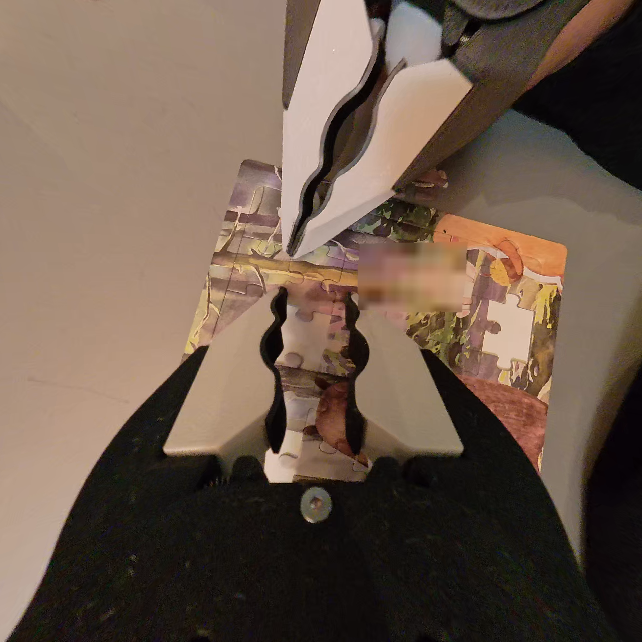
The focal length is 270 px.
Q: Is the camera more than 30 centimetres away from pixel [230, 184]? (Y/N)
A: N
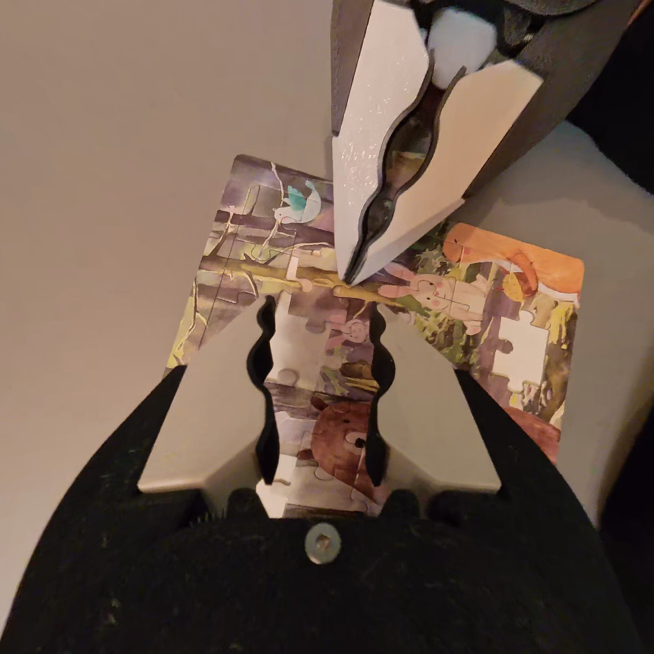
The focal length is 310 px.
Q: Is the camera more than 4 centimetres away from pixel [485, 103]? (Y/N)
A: Y
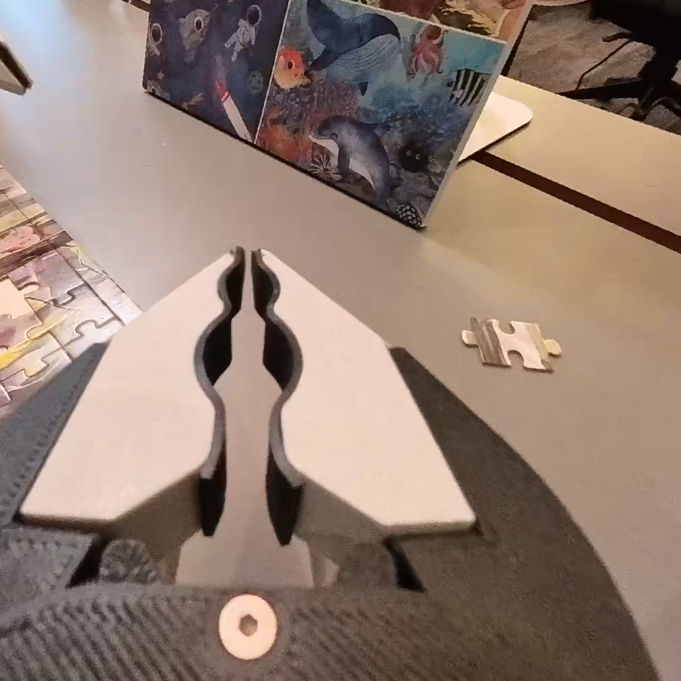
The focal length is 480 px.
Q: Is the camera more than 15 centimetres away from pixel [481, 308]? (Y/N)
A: Y
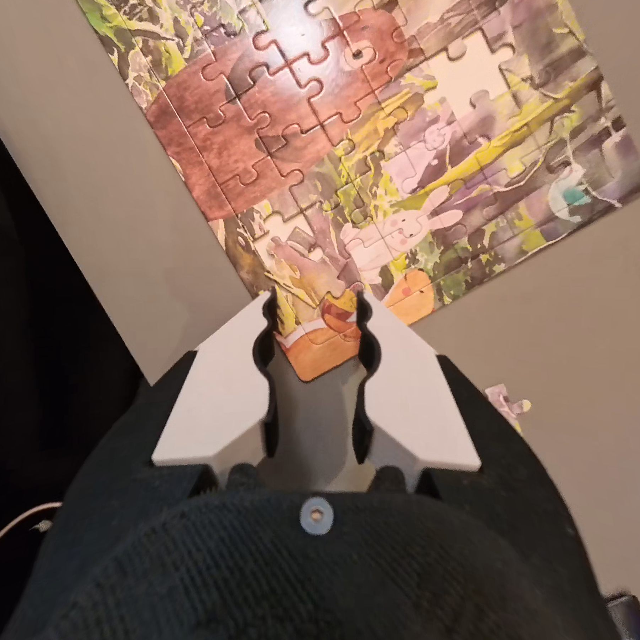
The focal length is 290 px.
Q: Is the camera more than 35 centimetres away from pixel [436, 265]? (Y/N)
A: N
